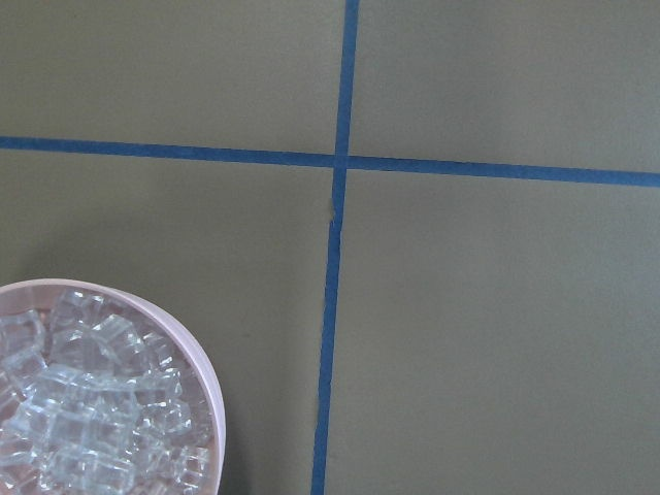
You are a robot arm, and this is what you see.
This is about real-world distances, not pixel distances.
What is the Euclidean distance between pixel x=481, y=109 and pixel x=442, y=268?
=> 124 mm.
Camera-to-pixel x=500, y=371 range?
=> 361 mm.
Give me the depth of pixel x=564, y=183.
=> 357 mm.
